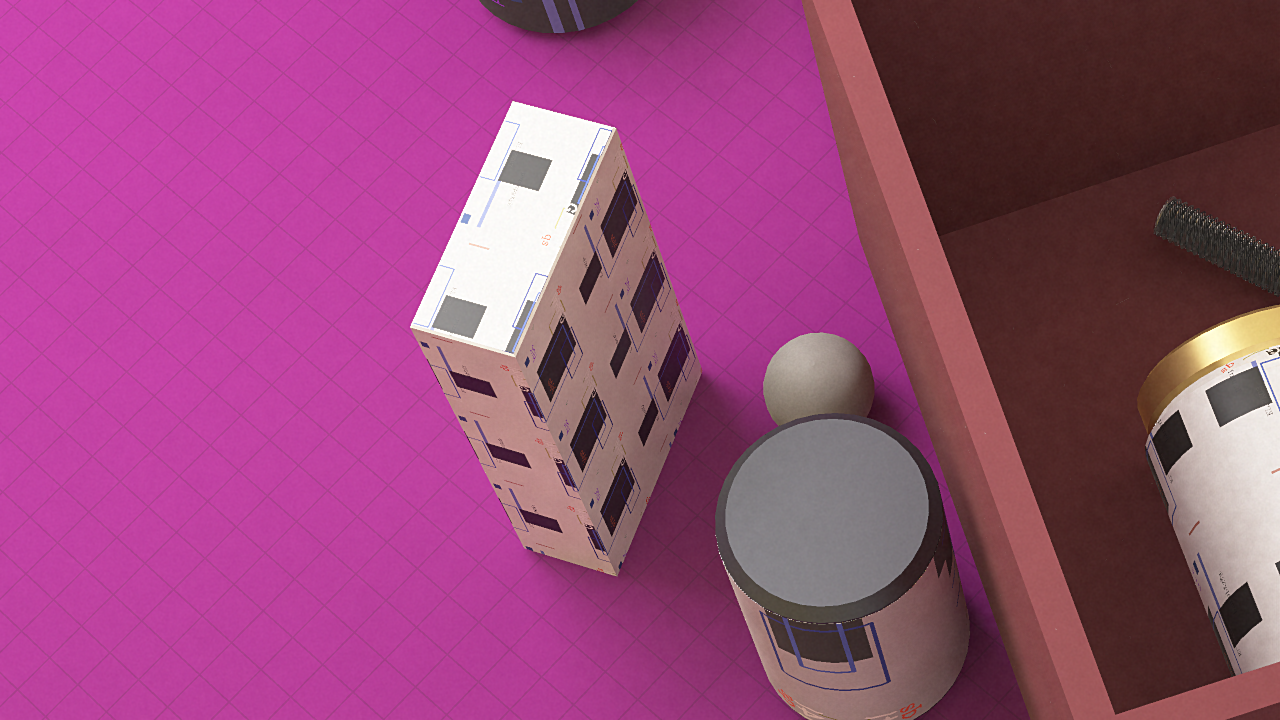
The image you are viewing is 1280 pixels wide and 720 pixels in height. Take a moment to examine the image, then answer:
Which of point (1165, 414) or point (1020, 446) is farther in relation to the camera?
point (1020, 446)

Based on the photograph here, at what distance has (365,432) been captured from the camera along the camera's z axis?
4.082 ft

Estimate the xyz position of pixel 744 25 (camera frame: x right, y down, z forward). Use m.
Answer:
(0.040, -0.130, 1.295)

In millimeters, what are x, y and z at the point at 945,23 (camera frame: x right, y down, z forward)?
(102, -112, 1113)

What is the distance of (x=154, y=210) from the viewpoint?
1.304 meters

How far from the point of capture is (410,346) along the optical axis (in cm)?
125.7

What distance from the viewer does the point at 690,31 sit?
1.298 metres

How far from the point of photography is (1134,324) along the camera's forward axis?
1206 millimetres

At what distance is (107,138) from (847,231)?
0.987ft

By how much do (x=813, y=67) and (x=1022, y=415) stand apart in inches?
6.75

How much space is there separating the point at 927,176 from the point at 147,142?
1.058 ft

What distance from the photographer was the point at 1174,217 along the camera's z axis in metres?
1.193

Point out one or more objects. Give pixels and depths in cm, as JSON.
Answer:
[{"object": "box", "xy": [561, 337], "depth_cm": 107.8}, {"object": "ball", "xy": [818, 379], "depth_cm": 117.8}]

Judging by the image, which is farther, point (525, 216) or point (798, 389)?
point (798, 389)

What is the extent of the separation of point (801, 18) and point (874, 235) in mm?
189

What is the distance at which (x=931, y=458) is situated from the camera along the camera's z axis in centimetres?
119.9

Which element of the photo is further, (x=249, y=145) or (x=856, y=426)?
(x=249, y=145)

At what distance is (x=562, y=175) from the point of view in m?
1.069
